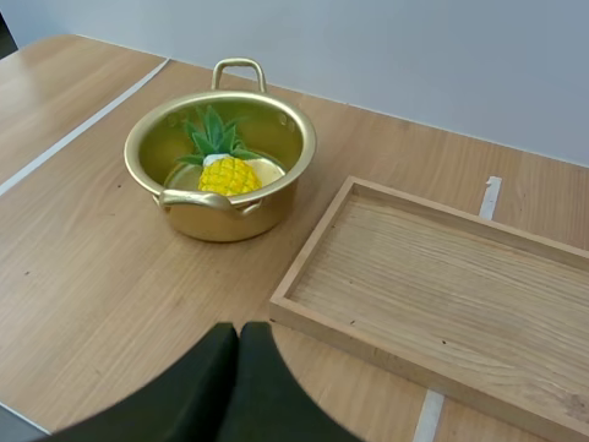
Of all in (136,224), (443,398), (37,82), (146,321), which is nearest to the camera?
(443,398)

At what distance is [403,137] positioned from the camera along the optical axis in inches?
21.10

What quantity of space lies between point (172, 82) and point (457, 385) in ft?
1.633

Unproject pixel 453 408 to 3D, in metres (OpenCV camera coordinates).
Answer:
(0.109, 0.128, 0.325)

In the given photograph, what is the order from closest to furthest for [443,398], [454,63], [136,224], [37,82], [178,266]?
[443,398] → [178,266] → [136,224] → [454,63] → [37,82]

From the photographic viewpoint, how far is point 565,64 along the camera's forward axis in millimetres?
443

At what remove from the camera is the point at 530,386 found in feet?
1.077

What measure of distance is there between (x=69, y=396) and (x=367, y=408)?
208mm

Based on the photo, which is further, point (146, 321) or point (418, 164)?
point (418, 164)

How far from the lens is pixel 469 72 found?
49.1 centimetres

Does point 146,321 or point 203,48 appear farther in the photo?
point 203,48

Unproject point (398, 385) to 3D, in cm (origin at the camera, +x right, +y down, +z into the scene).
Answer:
(7.4, 11.6, 33.7)

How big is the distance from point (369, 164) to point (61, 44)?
50.8 centimetres

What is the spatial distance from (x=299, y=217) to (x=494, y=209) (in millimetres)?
187

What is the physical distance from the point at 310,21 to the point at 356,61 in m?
0.069

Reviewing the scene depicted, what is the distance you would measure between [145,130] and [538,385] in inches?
14.78

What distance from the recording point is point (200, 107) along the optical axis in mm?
468

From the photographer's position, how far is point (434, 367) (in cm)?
32.3

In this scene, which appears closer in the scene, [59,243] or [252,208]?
[252,208]

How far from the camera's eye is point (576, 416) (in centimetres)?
31.4

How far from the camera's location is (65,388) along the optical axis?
0.336 m

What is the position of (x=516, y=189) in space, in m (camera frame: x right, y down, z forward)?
(0.223, -0.032, 0.477)

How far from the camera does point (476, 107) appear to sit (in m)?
0.512
